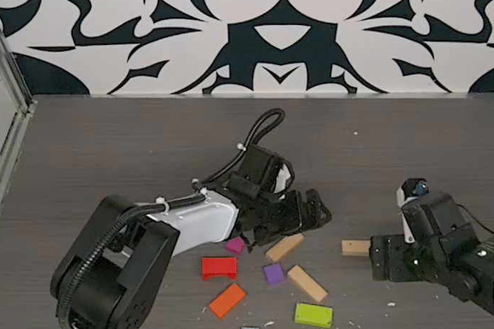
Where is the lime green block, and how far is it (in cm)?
(308, 314), 90.0 cm
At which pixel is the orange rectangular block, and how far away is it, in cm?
(233, 295), 92.2 cm
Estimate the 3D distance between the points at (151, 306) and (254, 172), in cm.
28.7
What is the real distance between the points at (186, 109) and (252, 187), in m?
0.498
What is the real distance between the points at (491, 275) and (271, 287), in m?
0.438
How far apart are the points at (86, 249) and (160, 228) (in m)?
0.077
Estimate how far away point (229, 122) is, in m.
1.245
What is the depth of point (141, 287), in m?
0.538
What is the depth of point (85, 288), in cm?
54.6
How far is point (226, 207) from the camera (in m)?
0.719
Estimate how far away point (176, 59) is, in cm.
120.4
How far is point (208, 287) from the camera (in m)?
0.939
